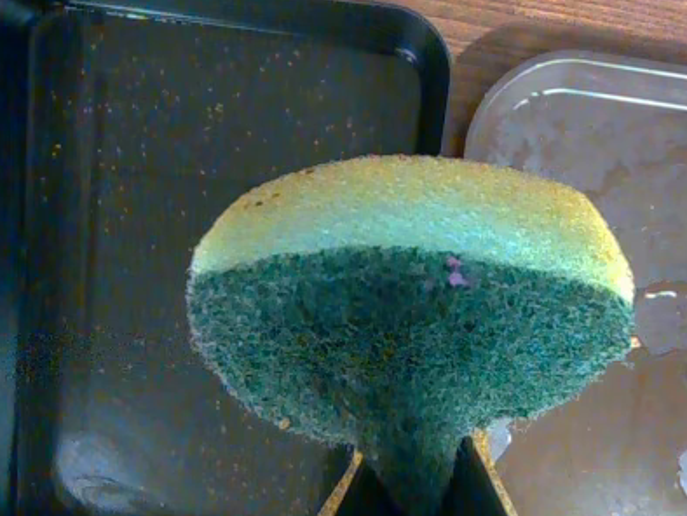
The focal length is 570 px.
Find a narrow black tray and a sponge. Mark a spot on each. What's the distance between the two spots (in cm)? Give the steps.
Narrow black tray: at (143, 91), depth ≈ 24.9 cm
Sponge: at (412, 288), depth ≈ 6.8 cm
Difference across the image ≈ 14.6 cm
Depth difference = 24.9 - 6.8 = 18.1 cm
Straight-line distance = √(difference across the image² + depth difference²) = √(14.6² + 18.1²) = 23.3 cm
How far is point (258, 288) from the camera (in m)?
0.07
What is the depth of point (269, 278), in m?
0.07
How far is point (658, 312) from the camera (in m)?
0.28
